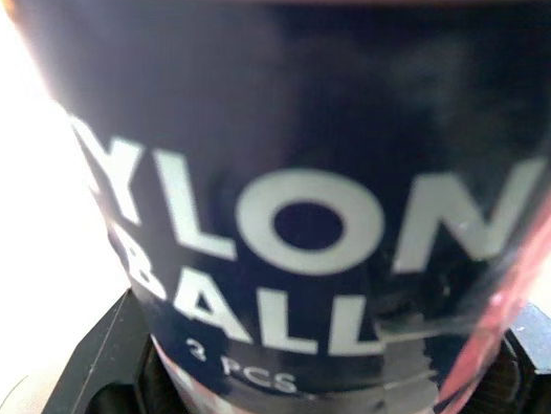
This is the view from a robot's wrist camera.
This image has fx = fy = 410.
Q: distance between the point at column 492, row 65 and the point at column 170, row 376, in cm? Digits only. 6.2
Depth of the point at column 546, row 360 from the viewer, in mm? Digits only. 59
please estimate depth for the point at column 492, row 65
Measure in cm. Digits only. 3.6
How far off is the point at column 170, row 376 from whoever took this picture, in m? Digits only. 0.067
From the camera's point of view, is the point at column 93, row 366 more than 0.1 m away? no
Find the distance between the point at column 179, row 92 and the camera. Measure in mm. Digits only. 40
